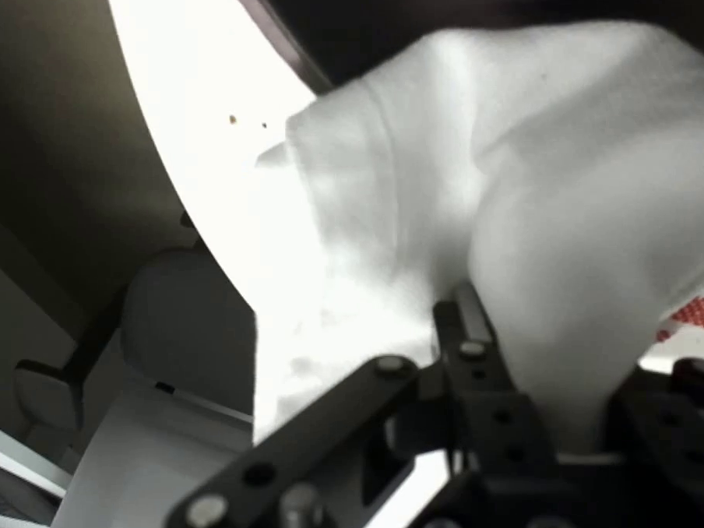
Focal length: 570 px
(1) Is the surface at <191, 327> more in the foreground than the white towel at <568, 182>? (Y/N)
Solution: N
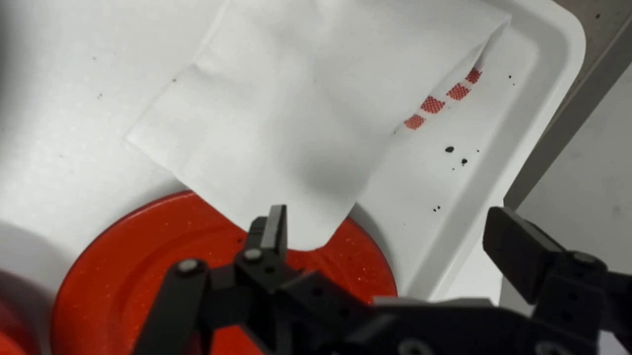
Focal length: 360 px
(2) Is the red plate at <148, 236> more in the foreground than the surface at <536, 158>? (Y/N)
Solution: Y
